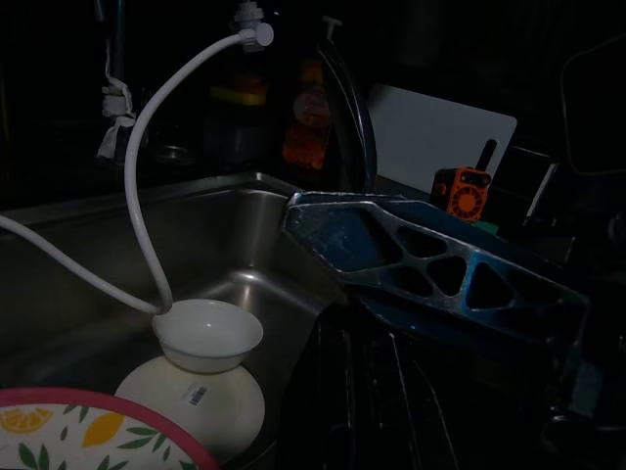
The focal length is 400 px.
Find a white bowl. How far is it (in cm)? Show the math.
Pixel: (211, 334)
Edge pixels: (157, 336), (262, 336)
Size in the image = 262 − 157 = 105 px
Actual size ≈ 13.3 cm
Distance = focal length × actual size / size in the image = 400 × 13.3 / 105 = 50.7 cm
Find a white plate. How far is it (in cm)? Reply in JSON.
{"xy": [191, 397], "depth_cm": 46.2}
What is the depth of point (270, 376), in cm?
53.2
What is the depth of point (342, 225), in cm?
8.0
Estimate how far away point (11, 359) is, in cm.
42.0
